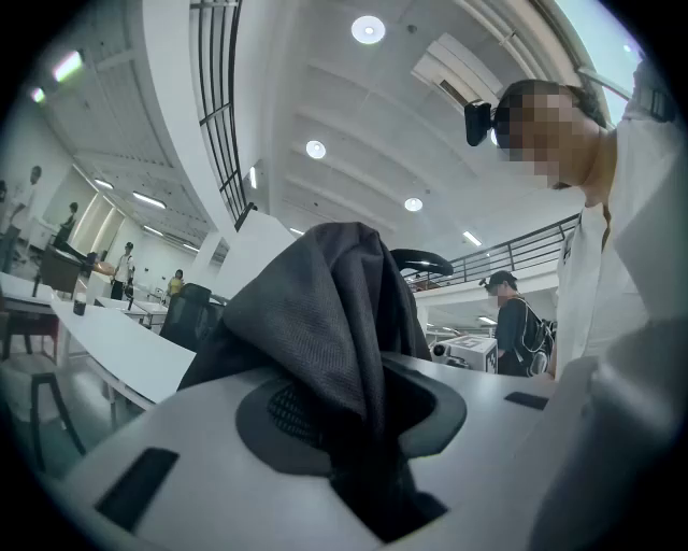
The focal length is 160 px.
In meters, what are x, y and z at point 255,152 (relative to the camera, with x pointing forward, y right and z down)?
(3.221, -2.257, -3.102)

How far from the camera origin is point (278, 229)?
14.260 feet

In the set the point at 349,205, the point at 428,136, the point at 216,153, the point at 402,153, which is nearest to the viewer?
the point at 216,153

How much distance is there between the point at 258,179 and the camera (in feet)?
17.825

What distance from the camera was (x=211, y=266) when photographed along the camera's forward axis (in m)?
5.119

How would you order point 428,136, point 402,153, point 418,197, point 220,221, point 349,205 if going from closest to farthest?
point 220,221, point 428,136, point 402,153, point 418,197, point 349,205

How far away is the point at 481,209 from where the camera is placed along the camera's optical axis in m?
4.395

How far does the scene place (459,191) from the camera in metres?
4.240

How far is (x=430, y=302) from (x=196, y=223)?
6.720 m

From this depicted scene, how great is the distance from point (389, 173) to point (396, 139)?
3.958 feet

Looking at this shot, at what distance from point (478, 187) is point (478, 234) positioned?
2.184m

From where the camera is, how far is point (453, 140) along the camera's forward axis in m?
3.027

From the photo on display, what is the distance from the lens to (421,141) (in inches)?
134.46

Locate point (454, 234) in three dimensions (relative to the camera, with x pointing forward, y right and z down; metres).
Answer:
(5.817, 4.501, -1.666)

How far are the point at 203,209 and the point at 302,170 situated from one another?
14.307ft

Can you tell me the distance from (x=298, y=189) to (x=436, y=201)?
546.8 centimetres

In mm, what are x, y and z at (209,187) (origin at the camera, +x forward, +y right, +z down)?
(1957, -2163, -1389)

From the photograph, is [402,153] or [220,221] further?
[402,153]

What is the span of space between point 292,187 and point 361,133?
366.1cm

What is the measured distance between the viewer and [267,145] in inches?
130.99

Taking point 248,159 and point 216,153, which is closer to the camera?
point 216,153

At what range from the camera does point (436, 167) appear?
3.922 m

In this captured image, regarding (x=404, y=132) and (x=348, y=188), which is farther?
(x=348, y=188)
